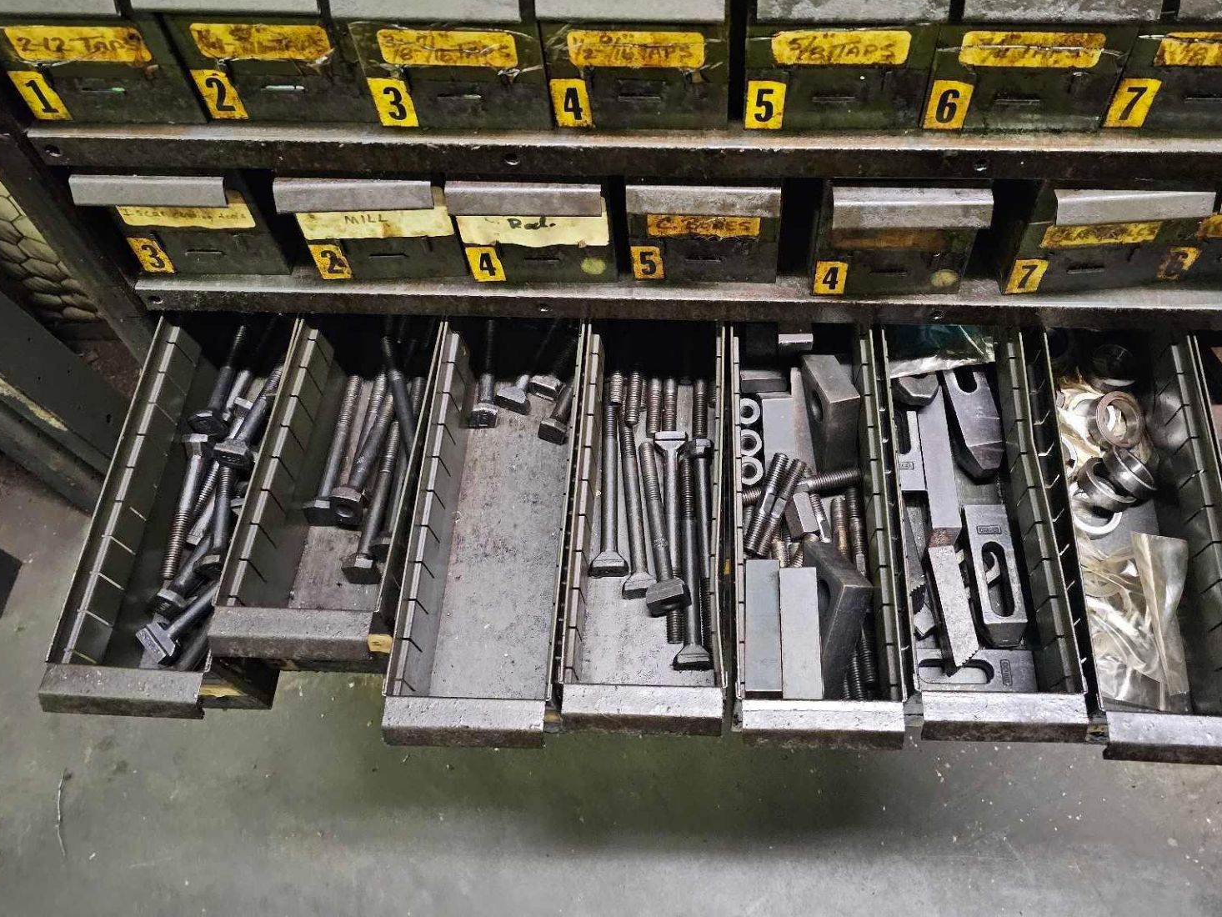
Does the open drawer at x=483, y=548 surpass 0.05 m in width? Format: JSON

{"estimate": true}

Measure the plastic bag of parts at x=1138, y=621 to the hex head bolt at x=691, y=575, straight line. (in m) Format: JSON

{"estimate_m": 0.302}

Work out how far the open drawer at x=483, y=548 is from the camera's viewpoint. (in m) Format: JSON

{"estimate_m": 0.788}

